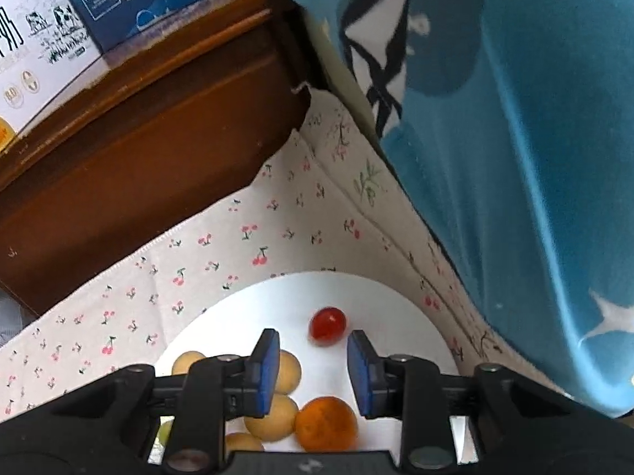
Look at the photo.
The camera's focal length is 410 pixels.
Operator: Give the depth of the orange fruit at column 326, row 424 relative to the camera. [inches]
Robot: 7in
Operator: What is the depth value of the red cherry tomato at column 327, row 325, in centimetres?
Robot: 23cm
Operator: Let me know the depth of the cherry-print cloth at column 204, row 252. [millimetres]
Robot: 344mm
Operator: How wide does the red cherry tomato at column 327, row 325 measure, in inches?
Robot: 1in
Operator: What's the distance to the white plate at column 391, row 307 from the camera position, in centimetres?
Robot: 22cm
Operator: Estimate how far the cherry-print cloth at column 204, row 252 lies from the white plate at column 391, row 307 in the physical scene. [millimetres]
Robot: 182mm
